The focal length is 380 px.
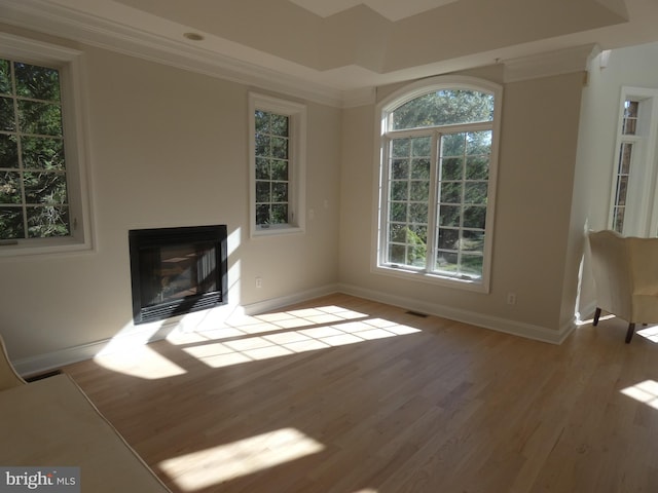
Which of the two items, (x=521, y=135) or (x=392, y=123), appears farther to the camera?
(x=392, y=123)

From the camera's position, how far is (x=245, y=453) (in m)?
2.09

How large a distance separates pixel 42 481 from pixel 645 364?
13.7 feet

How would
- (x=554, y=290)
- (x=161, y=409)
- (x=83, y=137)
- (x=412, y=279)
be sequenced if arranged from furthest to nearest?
(x=412, y=279) → (x=554, y=290) → (x=83, y=137) → (x=161, y=409)

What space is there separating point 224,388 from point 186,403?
11.1 inches

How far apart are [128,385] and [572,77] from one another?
449 cm

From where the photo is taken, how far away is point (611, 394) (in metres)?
2.75

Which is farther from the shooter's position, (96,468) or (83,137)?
(83,137)

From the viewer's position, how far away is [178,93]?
3521 mm

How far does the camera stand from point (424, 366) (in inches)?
125

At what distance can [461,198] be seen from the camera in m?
4.30

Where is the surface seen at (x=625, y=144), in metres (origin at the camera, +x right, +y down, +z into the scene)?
(3.84, -1.32, 4.95)

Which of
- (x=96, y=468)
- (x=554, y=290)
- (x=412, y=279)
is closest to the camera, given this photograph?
(x=96, y=468)

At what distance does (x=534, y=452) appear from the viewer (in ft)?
6.99

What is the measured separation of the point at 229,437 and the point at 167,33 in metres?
3.14

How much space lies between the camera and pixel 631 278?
3619 mm

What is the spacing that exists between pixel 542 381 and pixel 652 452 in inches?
32.6

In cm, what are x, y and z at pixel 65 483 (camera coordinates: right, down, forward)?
(-91, 81, 131)

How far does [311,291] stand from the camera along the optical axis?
514 cm

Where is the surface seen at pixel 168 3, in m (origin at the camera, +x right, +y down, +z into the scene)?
(-1.19, -1.80, 2.83)

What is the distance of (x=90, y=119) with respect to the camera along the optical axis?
3.03m

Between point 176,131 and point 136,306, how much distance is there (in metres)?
1.64

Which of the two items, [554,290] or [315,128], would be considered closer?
[554,290]
